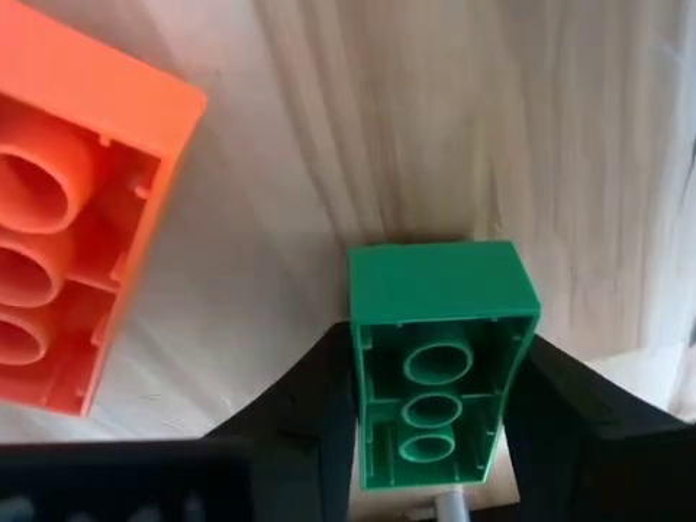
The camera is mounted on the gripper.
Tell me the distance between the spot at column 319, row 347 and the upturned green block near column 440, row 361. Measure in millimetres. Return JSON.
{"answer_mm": 24}
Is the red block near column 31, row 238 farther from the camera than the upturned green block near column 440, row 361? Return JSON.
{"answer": false}
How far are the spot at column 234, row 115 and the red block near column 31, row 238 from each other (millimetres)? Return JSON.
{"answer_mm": 36}
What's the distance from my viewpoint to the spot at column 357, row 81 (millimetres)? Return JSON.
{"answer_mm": 79}
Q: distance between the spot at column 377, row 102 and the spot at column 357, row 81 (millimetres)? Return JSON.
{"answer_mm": 5}
